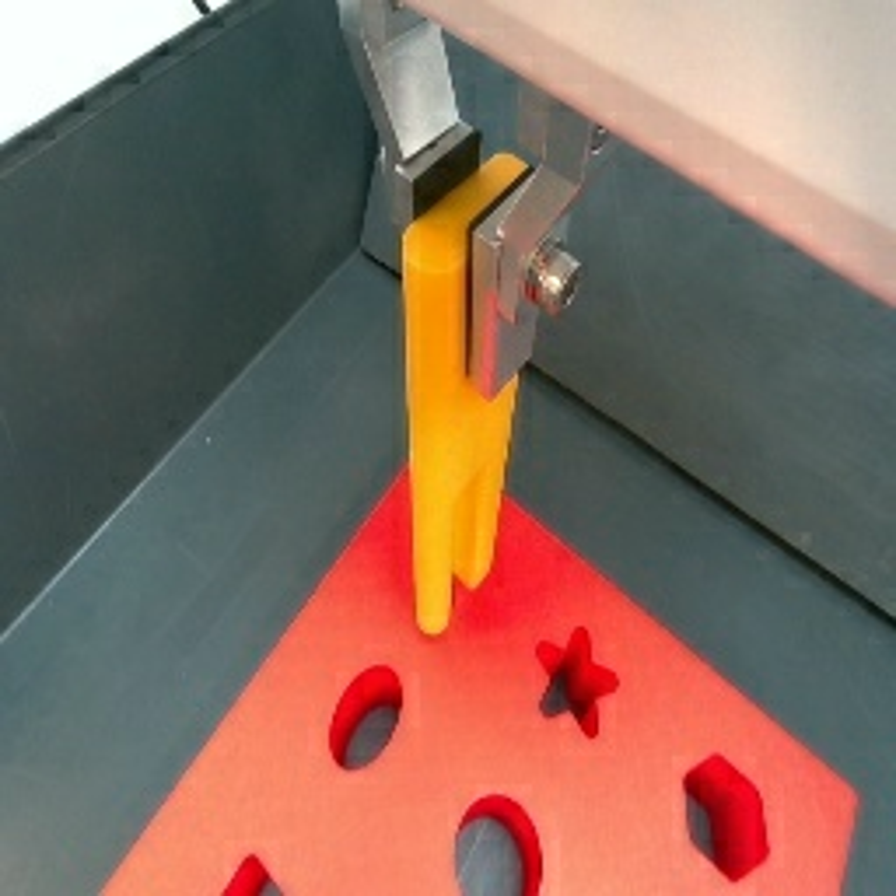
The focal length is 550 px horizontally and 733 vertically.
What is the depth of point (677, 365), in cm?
34.4
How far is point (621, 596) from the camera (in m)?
0.266
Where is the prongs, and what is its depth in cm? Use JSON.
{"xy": [442, 600], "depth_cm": 22.5}
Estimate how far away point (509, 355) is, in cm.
14.2
